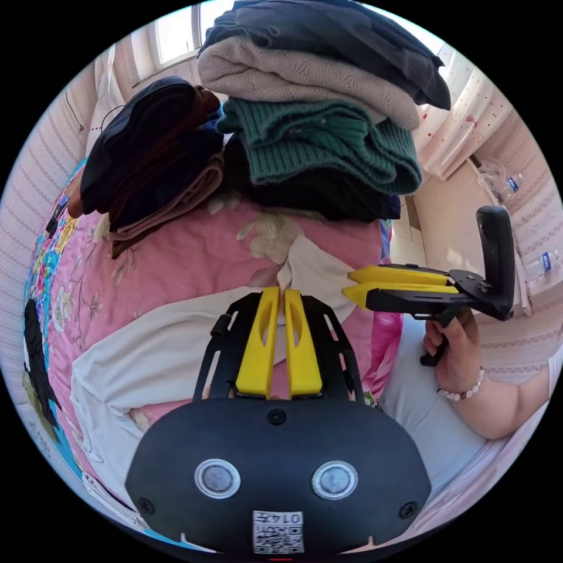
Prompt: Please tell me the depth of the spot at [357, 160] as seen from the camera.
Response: It's roughly 16.1 cm from the lens.

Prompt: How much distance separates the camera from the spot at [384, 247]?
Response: It's roughly 29.1 cm from the lens.

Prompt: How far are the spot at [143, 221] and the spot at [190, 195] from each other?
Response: approx 11.1 cm

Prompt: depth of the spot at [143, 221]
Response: The camera is 23.8 cm from the spot at [143, 221].

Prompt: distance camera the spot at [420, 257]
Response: I'd say 109.2 cm.

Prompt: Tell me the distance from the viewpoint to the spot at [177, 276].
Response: The depth is 23.6 cm.

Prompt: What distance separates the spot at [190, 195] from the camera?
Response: It's 24.8 cm away.

